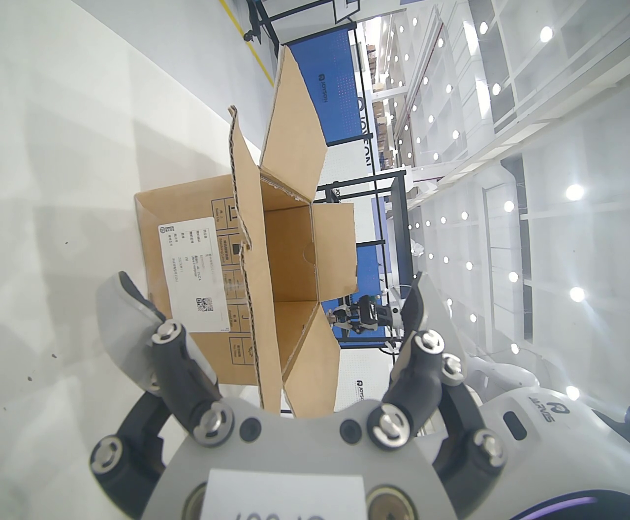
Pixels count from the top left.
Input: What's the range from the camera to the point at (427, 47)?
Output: 3.829 m.
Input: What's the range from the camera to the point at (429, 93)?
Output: 4.567 m.
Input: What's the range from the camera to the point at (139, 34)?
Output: 0.992 m.
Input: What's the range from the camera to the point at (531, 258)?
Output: 3.767 m.
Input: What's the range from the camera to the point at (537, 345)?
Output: 3.798 m.
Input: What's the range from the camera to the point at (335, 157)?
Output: 3.177 m.
